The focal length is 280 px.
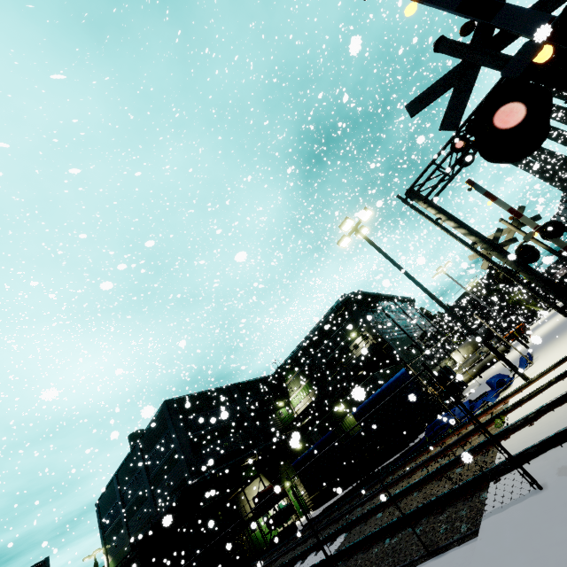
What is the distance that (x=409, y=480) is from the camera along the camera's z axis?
31.0 ft

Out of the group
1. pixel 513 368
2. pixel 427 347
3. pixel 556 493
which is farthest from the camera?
pixel 427 347

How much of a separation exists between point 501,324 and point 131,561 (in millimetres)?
68042

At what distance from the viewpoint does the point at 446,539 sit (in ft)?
15.1

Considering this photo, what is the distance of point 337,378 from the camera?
3052 cm

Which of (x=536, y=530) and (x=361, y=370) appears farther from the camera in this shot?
(x=361, y=370)

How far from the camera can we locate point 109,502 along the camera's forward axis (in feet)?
118

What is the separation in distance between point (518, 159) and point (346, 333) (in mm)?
31520

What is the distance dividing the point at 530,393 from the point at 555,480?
5447 millimetres

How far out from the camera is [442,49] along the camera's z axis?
416cm

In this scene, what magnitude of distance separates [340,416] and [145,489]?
75.0 ft

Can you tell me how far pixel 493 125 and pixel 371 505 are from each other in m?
11.8

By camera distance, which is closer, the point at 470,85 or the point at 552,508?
the point at 552,508

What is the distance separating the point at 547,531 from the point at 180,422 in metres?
30.1

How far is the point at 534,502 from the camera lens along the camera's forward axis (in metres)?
3.63

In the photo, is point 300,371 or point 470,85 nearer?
point 470,85

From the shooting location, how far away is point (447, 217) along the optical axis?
1266cm

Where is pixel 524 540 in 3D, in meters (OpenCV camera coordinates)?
(2.66, 2.83, 3.12)

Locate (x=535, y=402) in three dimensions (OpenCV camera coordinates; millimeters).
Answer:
(6602, 3121, 7426)

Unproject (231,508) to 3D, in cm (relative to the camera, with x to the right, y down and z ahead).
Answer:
(-422, 1834, 2306)

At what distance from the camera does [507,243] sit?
38.9 ft

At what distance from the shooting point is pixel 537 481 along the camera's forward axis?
381 cm

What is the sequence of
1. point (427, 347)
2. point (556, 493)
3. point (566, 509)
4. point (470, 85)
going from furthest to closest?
1. point (427, 347)
2. point (470, 85)
3. point (556, 493)
4. point (566, 509)
